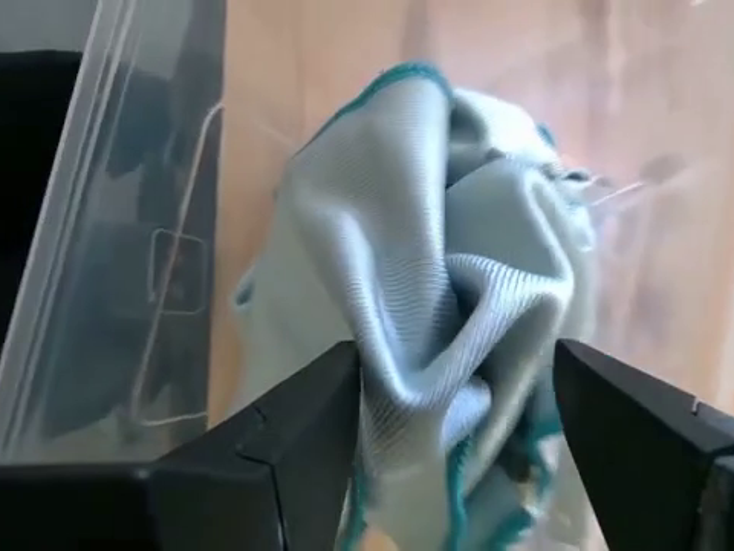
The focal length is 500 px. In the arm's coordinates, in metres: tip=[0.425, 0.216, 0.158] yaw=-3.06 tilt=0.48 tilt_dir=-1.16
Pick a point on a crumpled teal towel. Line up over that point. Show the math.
Crumpled teal towel: pixel (439, 291)
Going straight down, the gripper lands at: (464, 362)
Error right in the picture ≈ -0.006 m
Error up in the picture ≈ 0.016 m
Picture right, in the arm's axes = (cos(yaw), sin(yaw)) = (cos(-3.06), sin(-3.06)) = (-0.997, -0.082)
Picture up, in the arm's axes = (-sin(yaw), cos(yaw)) = (0.082, -0.997)
Move = error right × picture right + error up × picture up = -0.006 × (-0.997, -0.082) + 0.016 × (0.082, -0.997) = (0.007, -0.015) m
Target = tip + move = (0.425, 0.216) + (0.007, -0.015) = (0.432, 0.201) m
Length of the move = √(0.007² + (-0.015)²) = 0.017 m
Lined up before the move (within 0.02 m)? 0.017 < 0.02, so yes
